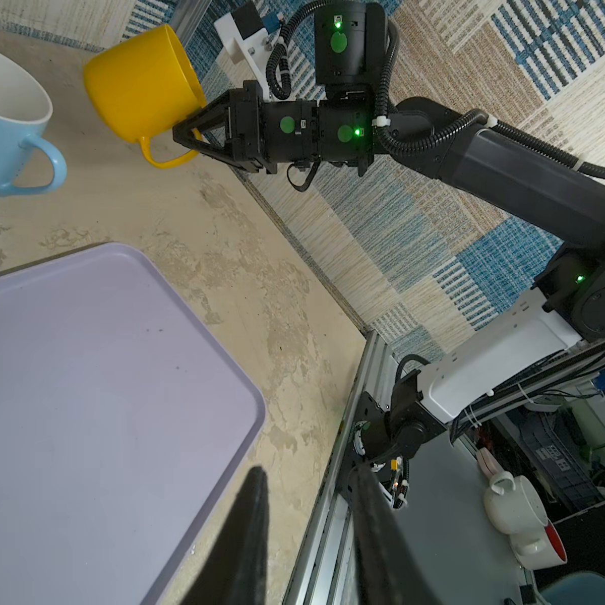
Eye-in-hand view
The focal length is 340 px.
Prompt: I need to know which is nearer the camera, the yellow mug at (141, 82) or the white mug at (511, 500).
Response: The yellow mug.

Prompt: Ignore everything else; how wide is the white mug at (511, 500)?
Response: 11.2 centimetres.

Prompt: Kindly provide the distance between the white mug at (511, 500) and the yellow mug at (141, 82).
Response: 91.3 centimetres.

